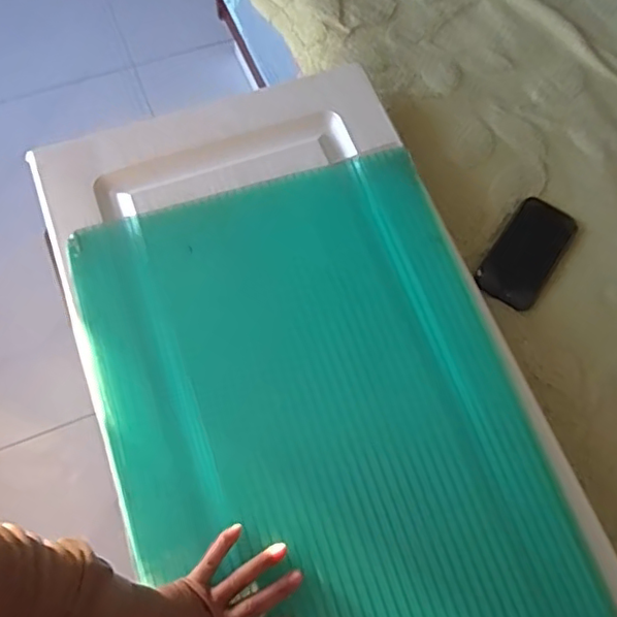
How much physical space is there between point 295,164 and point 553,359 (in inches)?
14.74

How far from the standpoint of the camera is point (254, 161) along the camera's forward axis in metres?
0.729

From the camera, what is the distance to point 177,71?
1.439 m

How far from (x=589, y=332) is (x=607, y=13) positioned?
49.2 cm

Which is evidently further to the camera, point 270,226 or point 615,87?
point 615,87

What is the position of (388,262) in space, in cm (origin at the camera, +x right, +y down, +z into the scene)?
(8.8, -5.1, 67.5)

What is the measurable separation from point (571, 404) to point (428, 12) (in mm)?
576

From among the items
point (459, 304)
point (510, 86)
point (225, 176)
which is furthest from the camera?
point (510, 86)

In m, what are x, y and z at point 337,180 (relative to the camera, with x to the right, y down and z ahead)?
(0.034, -0.148, 0.708)

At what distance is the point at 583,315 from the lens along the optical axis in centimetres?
71.9

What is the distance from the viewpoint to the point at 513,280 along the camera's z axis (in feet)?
2.420

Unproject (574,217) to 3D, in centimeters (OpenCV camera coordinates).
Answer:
(33.2, -11.4, 76.5)

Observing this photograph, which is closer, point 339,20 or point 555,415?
point 555,415

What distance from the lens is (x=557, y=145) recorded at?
79.4 cm

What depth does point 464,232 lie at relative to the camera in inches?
29.60

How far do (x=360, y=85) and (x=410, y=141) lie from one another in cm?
9.7

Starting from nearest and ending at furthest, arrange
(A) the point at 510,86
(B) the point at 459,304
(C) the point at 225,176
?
(B) the point at 459,304 < (C) the point at 225,176 < (A) the point at 510,86

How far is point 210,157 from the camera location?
0.726 metres

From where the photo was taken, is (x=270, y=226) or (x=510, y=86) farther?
(x=510, y=86)

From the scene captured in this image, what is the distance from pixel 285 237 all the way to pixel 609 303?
0.390 meters

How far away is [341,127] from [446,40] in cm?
24.3

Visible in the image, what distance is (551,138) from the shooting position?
80.0cm

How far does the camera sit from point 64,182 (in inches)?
27.58
